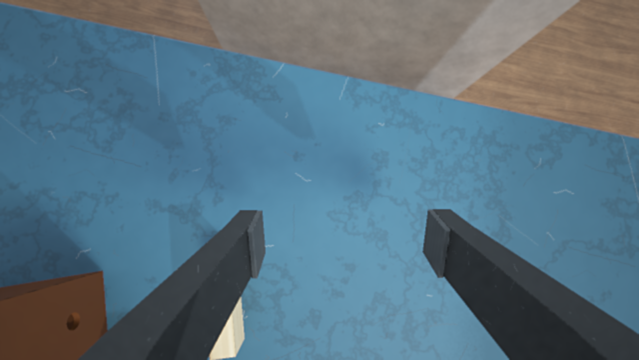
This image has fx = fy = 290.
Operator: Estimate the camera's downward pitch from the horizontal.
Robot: 83 degrees.
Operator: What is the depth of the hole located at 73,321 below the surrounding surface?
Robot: 0.3 centimetres.
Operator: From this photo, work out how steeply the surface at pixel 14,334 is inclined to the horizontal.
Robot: 90 degrees.
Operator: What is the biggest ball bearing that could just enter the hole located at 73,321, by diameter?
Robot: 0.8 centimetres.
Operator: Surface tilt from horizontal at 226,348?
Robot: 0 degrees.
